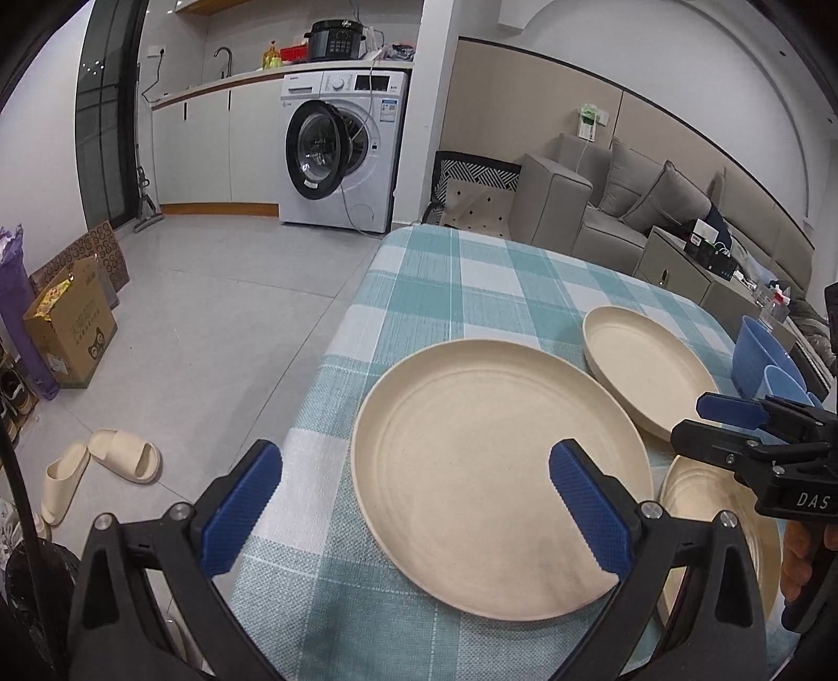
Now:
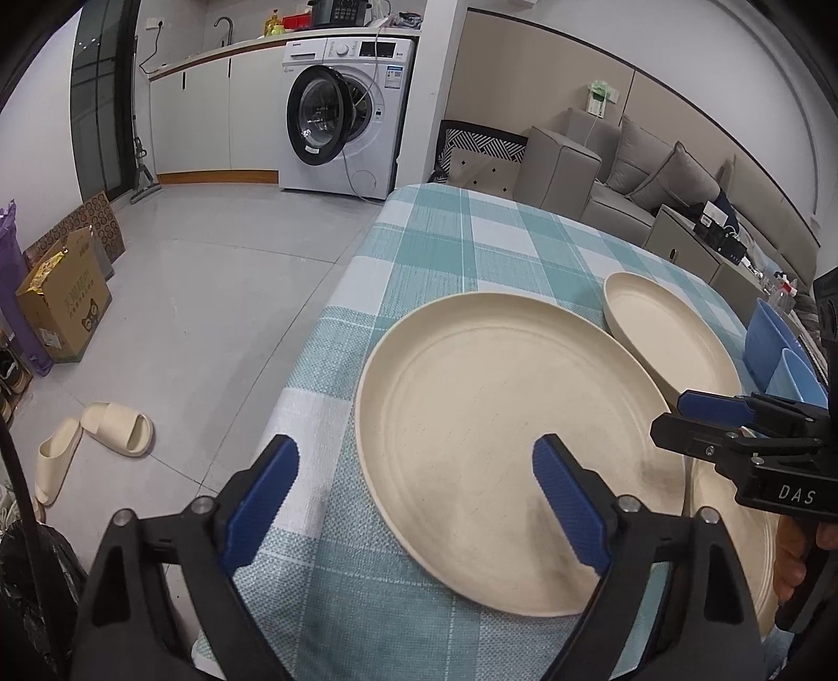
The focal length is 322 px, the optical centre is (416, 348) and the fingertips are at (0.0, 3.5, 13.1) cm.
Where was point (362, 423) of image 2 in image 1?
[357, 458]
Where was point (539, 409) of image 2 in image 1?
[518, 442]
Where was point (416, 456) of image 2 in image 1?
[405, 486]
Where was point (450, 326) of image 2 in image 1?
[437, 371]
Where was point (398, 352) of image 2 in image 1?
[389, 396]
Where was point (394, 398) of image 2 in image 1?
[385, 436]
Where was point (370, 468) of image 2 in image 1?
[364, 496]
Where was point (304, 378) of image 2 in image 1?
[307, 420]
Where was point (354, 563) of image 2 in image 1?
[352, 576]
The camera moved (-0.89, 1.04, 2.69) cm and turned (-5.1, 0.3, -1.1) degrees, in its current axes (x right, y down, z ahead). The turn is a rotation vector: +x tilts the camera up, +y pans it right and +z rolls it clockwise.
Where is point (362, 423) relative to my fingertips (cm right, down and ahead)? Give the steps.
In image 1: (357, 458)
Lens distortion: small
Corrected for the turn = (357, 458) rotated by (5.1, -0.3, 1.1) degrees = (355, 426)
Disparity in x = 355 - 362 = -7 px, too small to triangulate
Depth: about 13.5 cm
Right of the camera = (x - centre x) * depth / focal length = (362 - 416) * 13.5 / 322 = -2.3 cm
Down from the camera = (y - centre y) * depth / focal length = (423 - 348) * 13.5 / 322 = 3.1 cm
From the fingertips = (right, down, depth) - fingertips = (-2.3, 3.1, 13.5) - (0.0, 3.5, 13.1) = (-2.3, -0.4, 0.4) cm
Between the fingers? maybe
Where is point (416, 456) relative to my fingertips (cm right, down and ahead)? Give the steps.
In image 1: (405, 486)
Lens distortion: too large to triangulate
Depth: about 15.2 cm
Right of the camera: about 0.0 cm
Down from the camera: about 5.3 cm
From the fingertips = (right, down, depth) - fingertips = (0.0, 5.3, 15.2) - (0.0, 3.5, 13.1) = (0.0, 1.8, 2.1) cm
Between the fingers? no
